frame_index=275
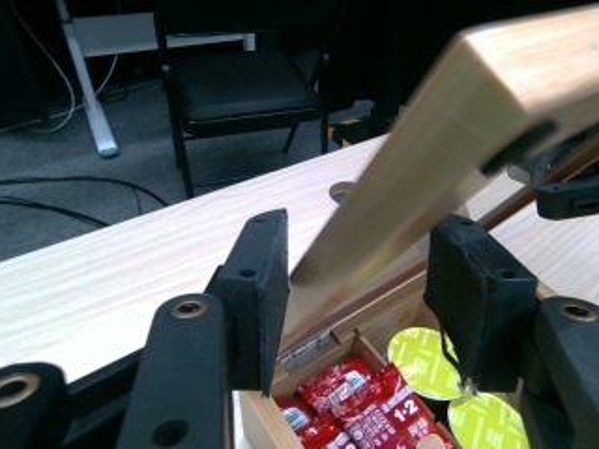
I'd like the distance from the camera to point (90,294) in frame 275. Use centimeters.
37.0

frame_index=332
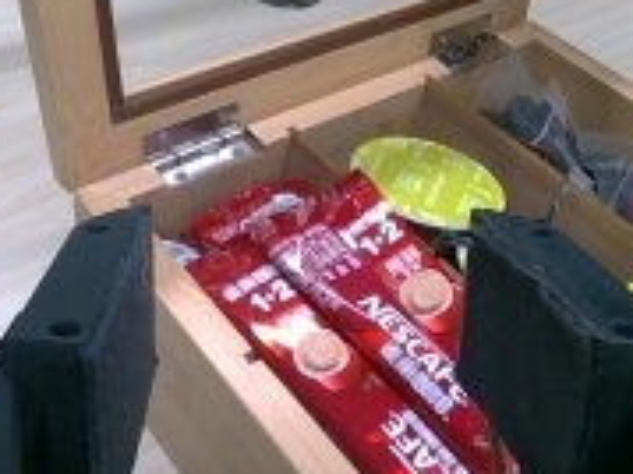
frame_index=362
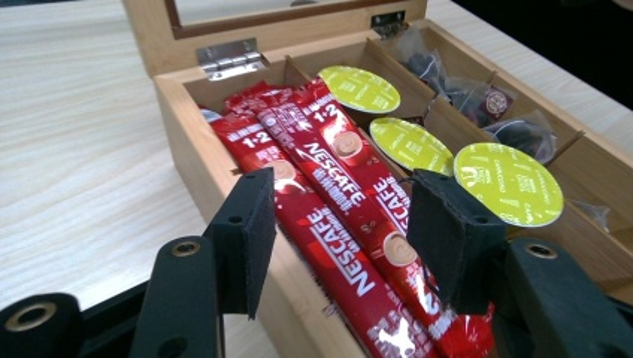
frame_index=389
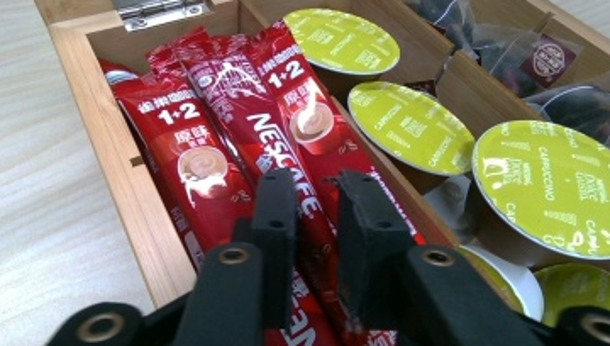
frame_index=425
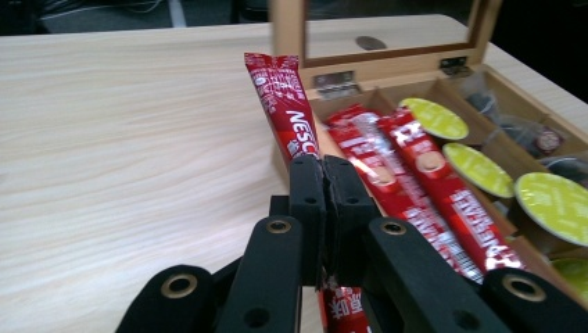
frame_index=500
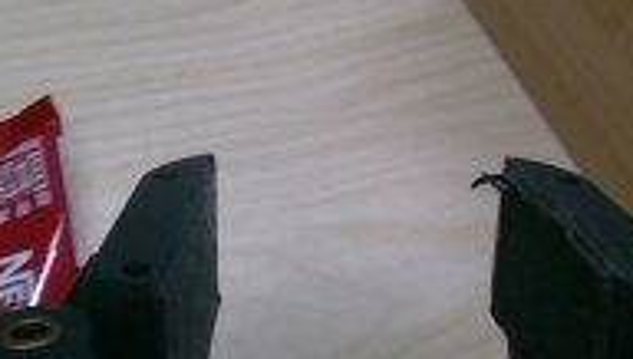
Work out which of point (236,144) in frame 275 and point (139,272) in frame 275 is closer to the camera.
point (139,272) in frame 275

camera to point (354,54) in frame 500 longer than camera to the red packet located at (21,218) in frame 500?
yes

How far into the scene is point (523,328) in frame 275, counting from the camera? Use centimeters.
7.3

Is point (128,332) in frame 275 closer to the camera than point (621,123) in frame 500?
no

